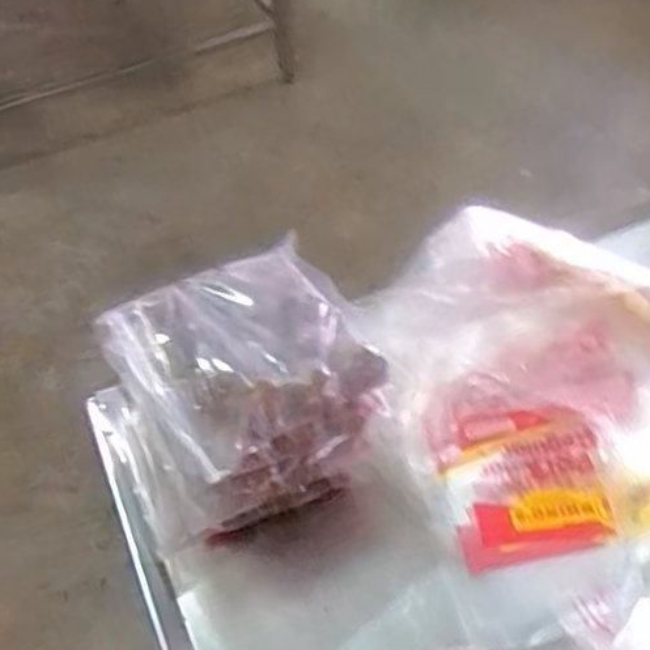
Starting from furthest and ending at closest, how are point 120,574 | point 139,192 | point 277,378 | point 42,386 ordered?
1. point 139,192
2. point 42,386
3. point 120,574
4. point 277,378

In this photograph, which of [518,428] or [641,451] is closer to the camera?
[641,451]

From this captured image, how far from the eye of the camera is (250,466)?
0.487m

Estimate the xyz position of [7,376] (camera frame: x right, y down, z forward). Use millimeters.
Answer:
(-708, 114, 1830)

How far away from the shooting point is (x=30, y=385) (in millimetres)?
1686

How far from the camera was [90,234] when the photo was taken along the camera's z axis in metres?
2.043

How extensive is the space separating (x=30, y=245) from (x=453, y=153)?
3.683ft

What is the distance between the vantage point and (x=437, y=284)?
583 millimetres

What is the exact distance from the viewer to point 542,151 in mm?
2230

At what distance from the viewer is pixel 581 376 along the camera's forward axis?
567 mm

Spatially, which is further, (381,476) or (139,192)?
(139,192)

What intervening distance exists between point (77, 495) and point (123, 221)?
0.846 meters

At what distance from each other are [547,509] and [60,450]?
4.025 feet

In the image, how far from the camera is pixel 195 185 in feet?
7.344

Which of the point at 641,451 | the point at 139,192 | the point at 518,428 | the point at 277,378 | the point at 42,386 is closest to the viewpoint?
the point at 277,378

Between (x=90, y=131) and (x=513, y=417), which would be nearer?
(x=513, y=417)

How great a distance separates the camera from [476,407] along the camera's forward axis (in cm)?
58.7

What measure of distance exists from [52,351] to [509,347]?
1454 millimetres

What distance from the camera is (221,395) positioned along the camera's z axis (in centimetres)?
45.7

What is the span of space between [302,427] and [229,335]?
71mm

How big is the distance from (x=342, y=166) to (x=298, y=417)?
180.7 cm

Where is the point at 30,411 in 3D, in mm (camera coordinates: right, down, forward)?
(-586, 172, 1630)

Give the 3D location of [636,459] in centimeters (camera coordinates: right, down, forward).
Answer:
(19.9, 8.6, 51.6)
